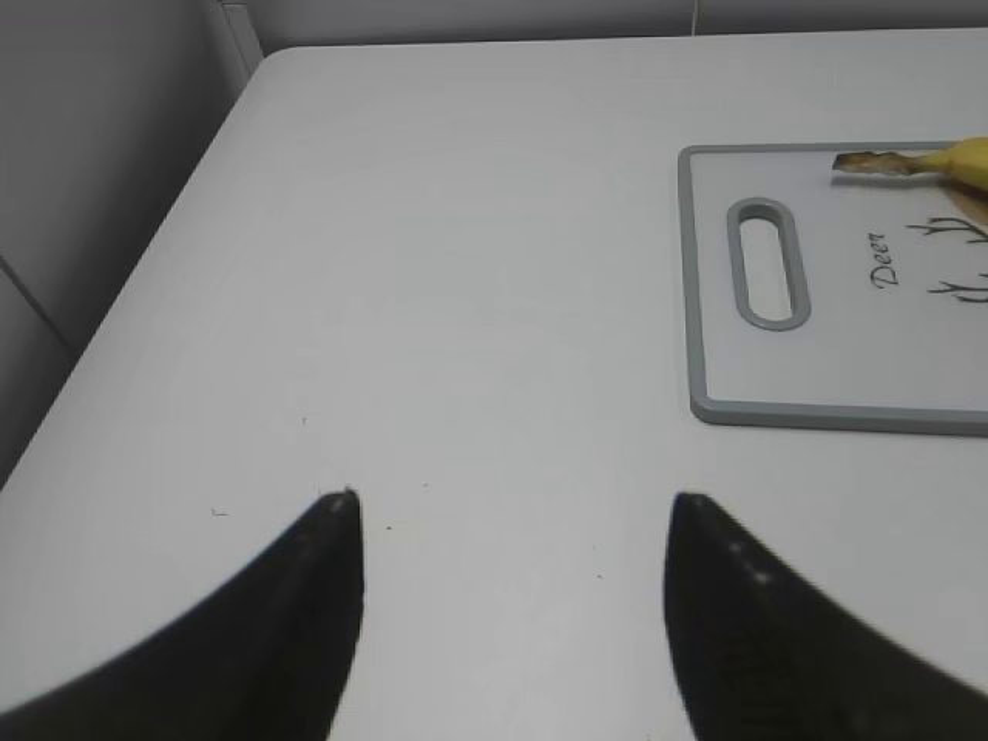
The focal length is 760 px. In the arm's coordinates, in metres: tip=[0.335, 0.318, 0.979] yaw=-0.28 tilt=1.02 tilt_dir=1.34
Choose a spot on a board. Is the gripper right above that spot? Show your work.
Board: at (834, 408)
Going straight down, the gripper lands: below the picture
Error right in the picture ≈ 0.151 m
Error up in the picture ≈ 0.166 m
Picture right, in the arm's axes = (cos(yaw), sin(yaw)) = (cos(-0.28), sin(-0.28)) = (0.961, -0.276)
Picture up, in the arm's axes = (-sin(yaw), cos(yaw)) = (0.276, 0.961)
Move = error right × picture right + error up × picture up = 0.151 × (0.961, -0.276) + 0.166 × (0.276, 0.961) = (0.191, 0.118) m
Target = tip + move = (0.335, 0.318) + (0.191, 0.118) = (0.526, 0.436) m
Length of the move = √(0.191² + 0.118²) = 0.225 m
Lined up (within 0.02 m)? 0.225 ≥ 0.02, so no
